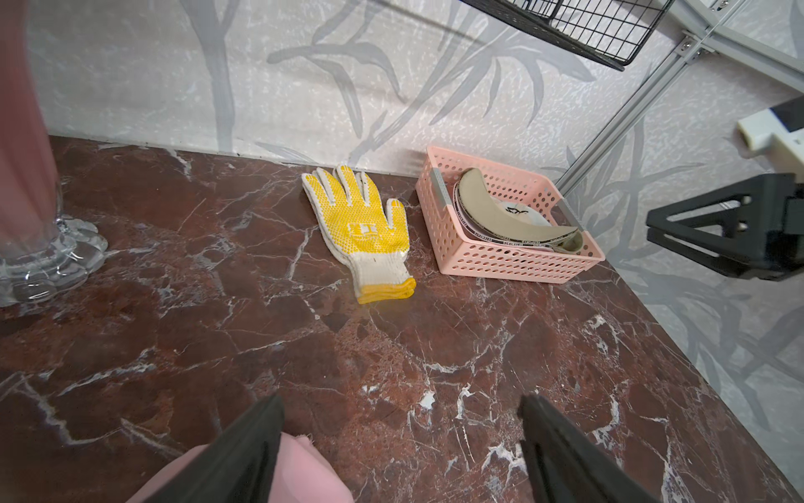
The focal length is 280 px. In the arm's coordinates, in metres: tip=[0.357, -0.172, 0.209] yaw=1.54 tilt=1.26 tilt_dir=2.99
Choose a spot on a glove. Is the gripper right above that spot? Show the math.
Glove: pixel (367, 239)
Going straight down, the gripper lands at: (324, 478)
Error right in the picture ≈ 0.018 m
Error up in the picture ≈ 0.256 m
Picture right, in the arm's axes = (cos(yaw), sin(yaw)) = (cos(1.54), sin(1.54)) = (0.031, 1.000)
Picture up, in the arm's axes = (-sin(yaw), cos(yaw)) = (-1.000, 0.031)
Move = error right · picture right + error up · picture up = 0.018 · (0.031, 1.000) + 0.256 · (-1.000, 0.031) = (-0.255, 0.026) m
Target = tip + move = (0.357, -0.172) + (-0.255, 0.026) = (0.102, -0.146) m
Length of the move = √((-0.255)² + 0.026²) = 0.256 m
Lined up (within 0.02 m)? 0.256 ≥ 0.02, so no
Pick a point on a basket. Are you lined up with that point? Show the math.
Basket: pixel (465, 257)
Going straight down, the gripper lands at: (324, 478)
Error right in the picture ≈ 0.152 m
Error up in the picture ≈ 0.238 m
Picture right, in the arm's axes = (cos(yaw), sin(yaw)) = (cos(1.54), sin(1.54)) = (0.031, 1.000)
Picture up, in the arm's axes = (-sin(yaw), cos(yaw)) = (-1.000, 0.031)
Move = error right · picture right + error up · picture up = 0.152 · (0.031, 1.000) + 0.238 · (-1.000, 0.031) = (-0.233, 0.159) m
Target = tip + move = (0.357, -0.172) + (-0.233, 0.159) = (0.124, -0.013) m
Length of the move = √((-0.233)² + 0.159²) = 0.282 m
Lined up (within 0.02 m)? 0.282 ≥ 0.02, so no
